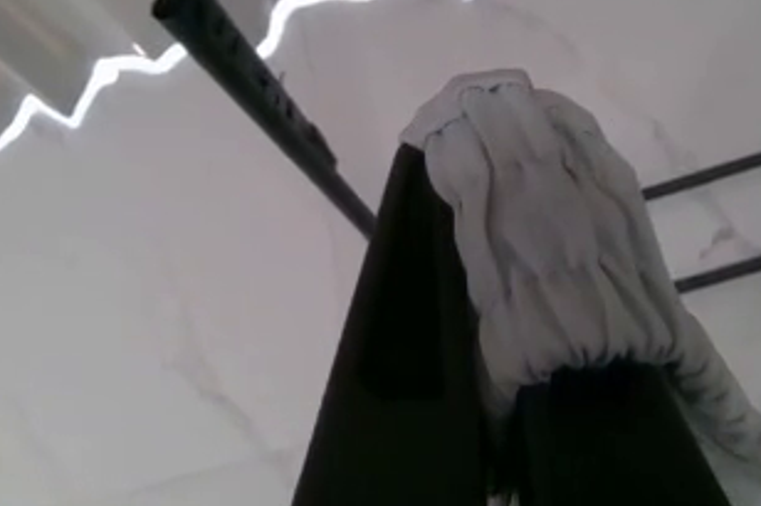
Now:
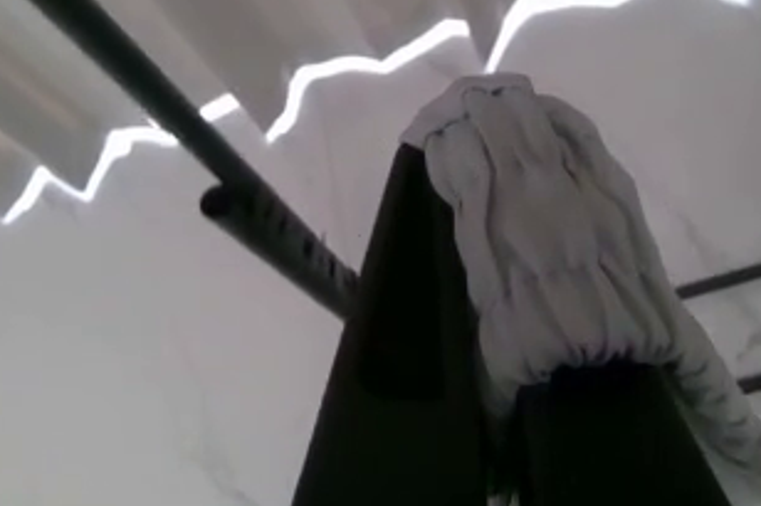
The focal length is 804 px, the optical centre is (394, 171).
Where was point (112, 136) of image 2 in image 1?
[99, 65]
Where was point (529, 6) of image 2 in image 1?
out of view
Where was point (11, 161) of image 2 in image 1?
[1, 88]
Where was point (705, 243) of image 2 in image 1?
[672, 143]
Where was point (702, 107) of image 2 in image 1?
[674, 20]
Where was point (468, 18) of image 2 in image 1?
out of view
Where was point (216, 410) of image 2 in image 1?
[198, 320]
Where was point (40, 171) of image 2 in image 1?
[30, 99]
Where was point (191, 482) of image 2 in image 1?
[174, 387]
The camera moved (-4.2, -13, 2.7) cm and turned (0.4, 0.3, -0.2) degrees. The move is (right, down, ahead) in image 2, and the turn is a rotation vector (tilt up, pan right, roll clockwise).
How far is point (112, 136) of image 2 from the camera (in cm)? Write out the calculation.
In image 1: (99, 65)
Lens distortion: small
Without the rotation = (99, 65) rotated by (-0.4, -0.3, 0.2) degrees = (95, 69)
Disparity in y = 69 - 136 = -67 px
Pixels from centre = 69 - 171 = -102 px
Depth = (focal length * move down - pixels from centre * move ahead) / disparity = (804 * (-13) - (-102) * 2.7) / (-67) = (-10452 - (-275.4)) / (-67) = -10176.6 / (-67) = 151.9 cm
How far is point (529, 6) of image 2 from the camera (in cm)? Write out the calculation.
In image 1: out of view, so can't triangulate
Estimated depth ≈ 139.7 cm
